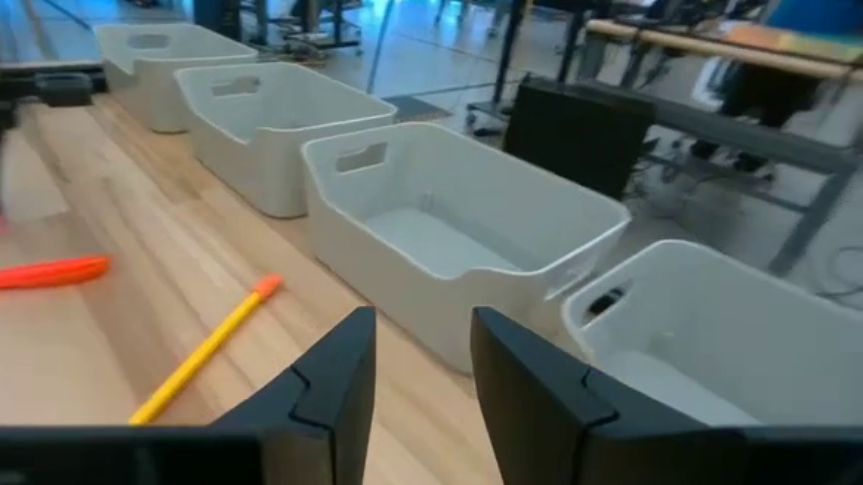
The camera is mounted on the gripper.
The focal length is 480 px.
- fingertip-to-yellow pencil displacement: Left: 13cm, down: 10cm, forward: 9cm.
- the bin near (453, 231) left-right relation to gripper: Right.
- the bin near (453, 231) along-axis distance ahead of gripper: 30cm.
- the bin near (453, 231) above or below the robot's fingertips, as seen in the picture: Above.
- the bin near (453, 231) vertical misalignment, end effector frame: Down: 8cm.
